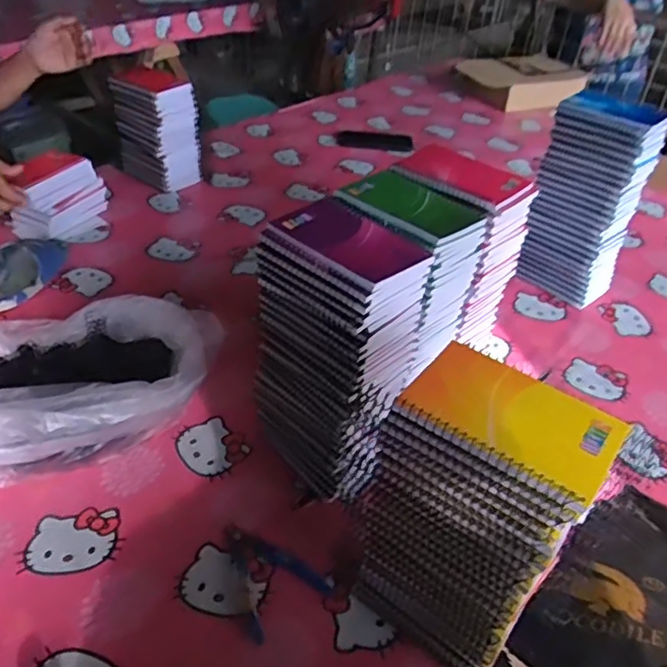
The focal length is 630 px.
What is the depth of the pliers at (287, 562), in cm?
59.3
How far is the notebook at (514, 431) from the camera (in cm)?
40.8
